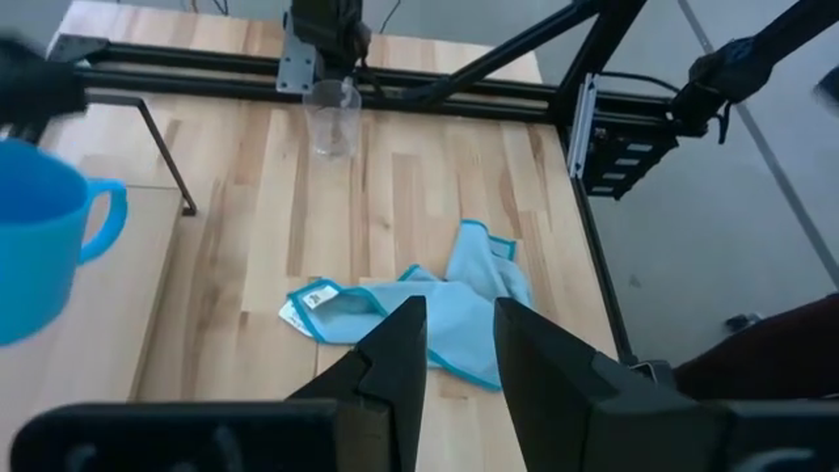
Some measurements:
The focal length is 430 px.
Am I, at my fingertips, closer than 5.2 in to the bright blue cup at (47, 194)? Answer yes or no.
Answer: No.
